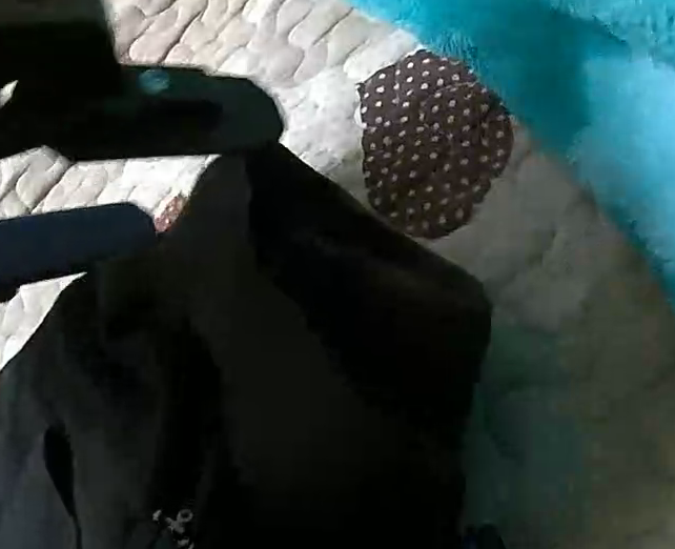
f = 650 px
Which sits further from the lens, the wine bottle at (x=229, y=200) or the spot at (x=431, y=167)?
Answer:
no wine bottle in view
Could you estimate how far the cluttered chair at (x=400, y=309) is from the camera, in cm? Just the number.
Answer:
not found
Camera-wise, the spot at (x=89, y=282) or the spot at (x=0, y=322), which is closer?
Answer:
spot at (x=89, y=282)
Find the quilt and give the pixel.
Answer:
(x=595, y=441)
